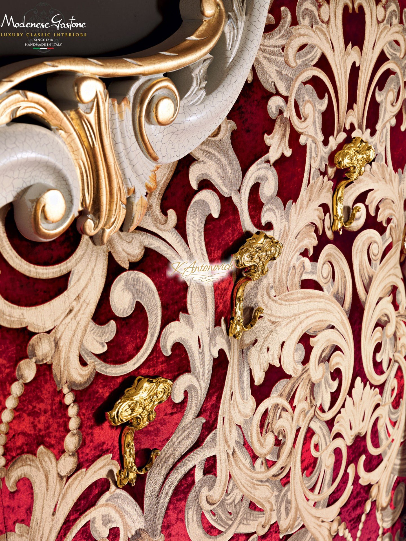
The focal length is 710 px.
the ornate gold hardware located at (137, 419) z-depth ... 91.7 cm
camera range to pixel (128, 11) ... 83.1 cm
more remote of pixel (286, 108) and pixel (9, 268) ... pixel (286, 108)
